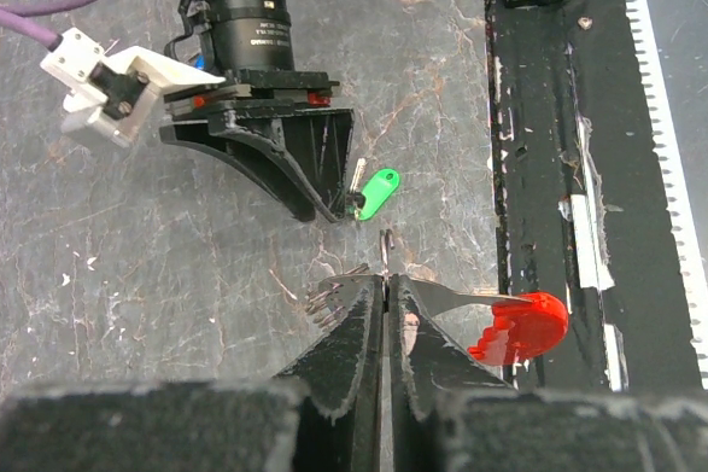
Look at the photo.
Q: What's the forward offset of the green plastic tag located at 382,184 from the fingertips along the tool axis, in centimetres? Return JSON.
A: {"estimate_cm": 19.8}
